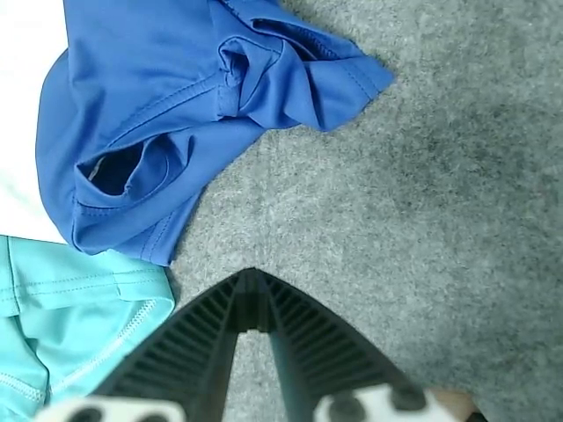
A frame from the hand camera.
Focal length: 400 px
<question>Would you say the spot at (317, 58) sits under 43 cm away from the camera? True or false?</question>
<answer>true</answer>
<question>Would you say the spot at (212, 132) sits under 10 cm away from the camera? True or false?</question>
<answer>false</answer>
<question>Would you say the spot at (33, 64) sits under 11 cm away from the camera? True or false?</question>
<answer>false</answer>
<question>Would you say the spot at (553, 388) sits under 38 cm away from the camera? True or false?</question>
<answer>true</answer>
